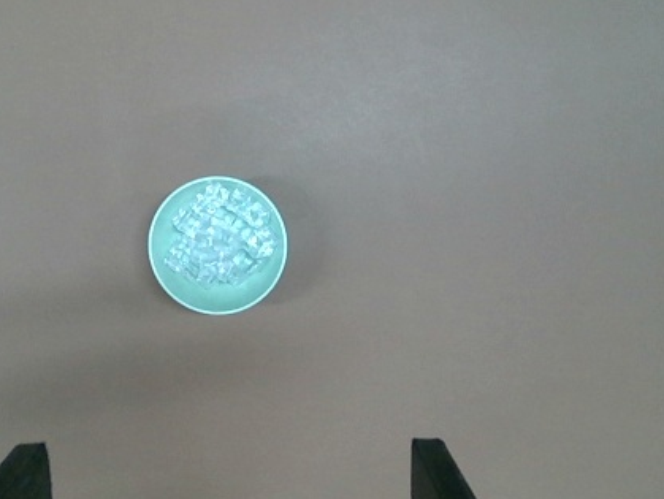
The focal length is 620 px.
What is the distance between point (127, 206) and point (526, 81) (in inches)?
17.04

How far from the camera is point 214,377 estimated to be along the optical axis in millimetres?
653

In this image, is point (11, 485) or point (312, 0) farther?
point (312, 0)

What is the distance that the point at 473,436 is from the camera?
2.255 ft

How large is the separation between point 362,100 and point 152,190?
0.236 meters

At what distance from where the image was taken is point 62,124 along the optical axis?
0.605 m

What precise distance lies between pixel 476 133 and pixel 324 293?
229mm

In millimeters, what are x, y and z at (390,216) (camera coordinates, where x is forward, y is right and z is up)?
(649, 60, 35)

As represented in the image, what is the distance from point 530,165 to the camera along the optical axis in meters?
0.657

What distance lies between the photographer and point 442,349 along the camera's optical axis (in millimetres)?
672

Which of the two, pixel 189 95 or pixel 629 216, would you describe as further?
pixel 629 216

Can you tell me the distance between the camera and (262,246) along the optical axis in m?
0.611

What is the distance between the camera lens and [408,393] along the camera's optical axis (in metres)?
0.674

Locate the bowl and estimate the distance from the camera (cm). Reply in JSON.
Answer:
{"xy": [159, 268], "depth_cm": 59.0}

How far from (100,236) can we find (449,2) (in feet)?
1.421

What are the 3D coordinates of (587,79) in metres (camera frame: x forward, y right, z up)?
(0.652, 0.261, 0.175)

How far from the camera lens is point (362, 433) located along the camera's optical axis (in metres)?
0.675

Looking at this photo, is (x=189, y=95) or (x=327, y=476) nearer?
(x=189, y=95)
